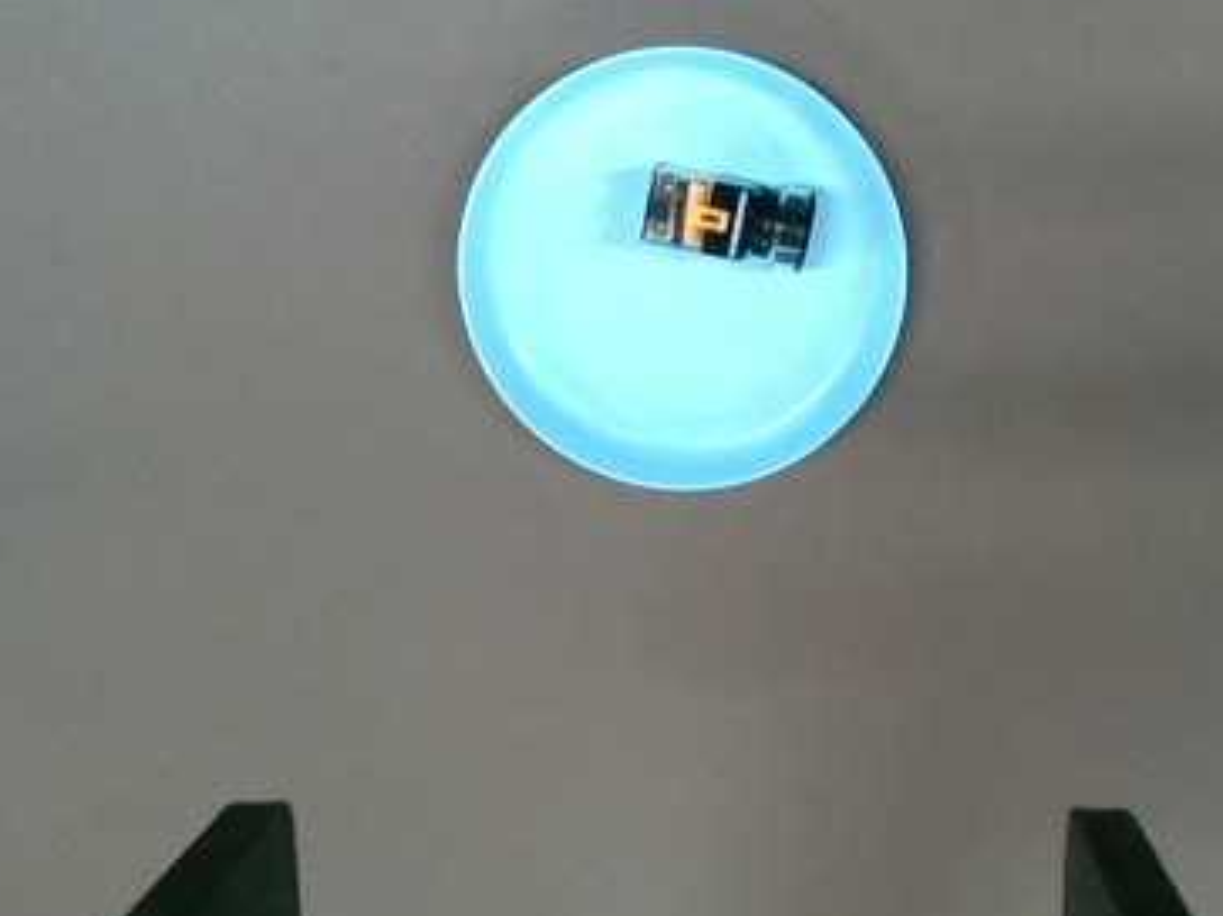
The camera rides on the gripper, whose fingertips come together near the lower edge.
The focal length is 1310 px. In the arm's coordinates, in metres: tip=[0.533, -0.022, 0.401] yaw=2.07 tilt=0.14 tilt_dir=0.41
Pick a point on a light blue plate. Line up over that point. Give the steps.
Light blue plate: at (672, 372)
Going straight down, the gripper lands at: (748, 321)
Gap right in the picture ≈ -0.033 m
Gap up in the picture ≈ -0.022 m
Picture right, in the arm's axes = (cos(yaw), sin(yaw)) = (cos(2.07), sin(2.07)) = (-0.479, 0.878)
Picture up, in the arm's axes = (-sin(yaw), cos(yaw)) = (-0.878, -0.479)
Move = gap right × picture right + gap up × picture up = -0.033 × (-0.479, 0.878) + (-0.022) × (-0.878, -0.479) = (0.035, -0.018) m
Target = tip + move = (0.533, -0.022) + (0.035, -0.018) = (0.568, -0.040) m
Length of the move = √(0.035² + (-0.018)²) = 0.039 m
Lined up already (within 0.02 m)? 0.039 ≥ 0.02, so no
